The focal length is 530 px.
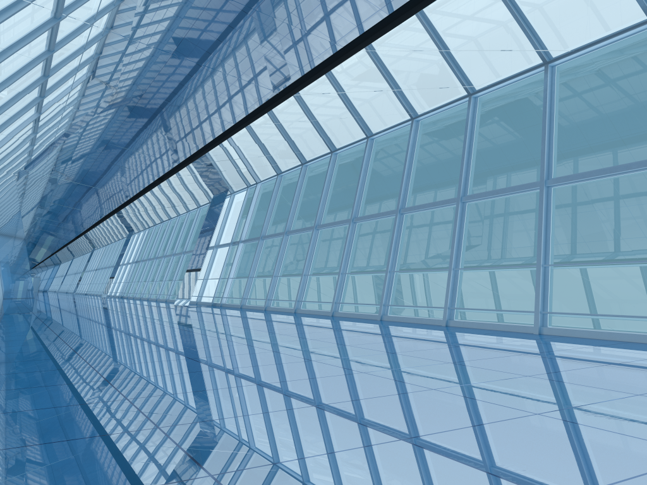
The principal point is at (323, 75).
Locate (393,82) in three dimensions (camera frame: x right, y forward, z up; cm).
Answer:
(118, 904, -11)

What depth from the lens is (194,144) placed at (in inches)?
457

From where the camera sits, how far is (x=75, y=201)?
20744 mm

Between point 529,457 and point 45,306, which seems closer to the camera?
point 529,457

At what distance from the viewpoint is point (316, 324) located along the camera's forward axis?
10141 mm

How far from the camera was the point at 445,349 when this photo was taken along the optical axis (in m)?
6.24

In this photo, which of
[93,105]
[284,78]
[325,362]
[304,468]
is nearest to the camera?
[304,468]

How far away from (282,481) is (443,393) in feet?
6.63

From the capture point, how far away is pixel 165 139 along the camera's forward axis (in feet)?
38.2

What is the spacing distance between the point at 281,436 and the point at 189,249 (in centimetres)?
4575

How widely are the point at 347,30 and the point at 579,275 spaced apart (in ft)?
169

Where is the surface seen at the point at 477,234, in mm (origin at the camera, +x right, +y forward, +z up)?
(13265, 46122, -13691)

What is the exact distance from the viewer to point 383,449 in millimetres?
2601

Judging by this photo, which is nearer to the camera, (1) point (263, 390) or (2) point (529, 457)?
(2) point (529, 457)

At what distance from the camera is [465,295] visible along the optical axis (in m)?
43.2

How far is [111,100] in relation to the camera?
32.6 ft

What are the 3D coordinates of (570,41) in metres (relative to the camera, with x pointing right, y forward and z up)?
(4.01, 8.67, 0.55)

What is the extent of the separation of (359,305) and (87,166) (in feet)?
90.1

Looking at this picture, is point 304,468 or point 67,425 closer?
point 304,468

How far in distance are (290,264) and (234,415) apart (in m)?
34.8

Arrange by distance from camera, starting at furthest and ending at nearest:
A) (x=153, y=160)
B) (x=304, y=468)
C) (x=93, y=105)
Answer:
(x=153, y=160) → (x=93, y=105) → (x=304, y=468)

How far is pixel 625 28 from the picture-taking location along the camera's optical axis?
27.8 ft

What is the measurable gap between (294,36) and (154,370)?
12.9 feet
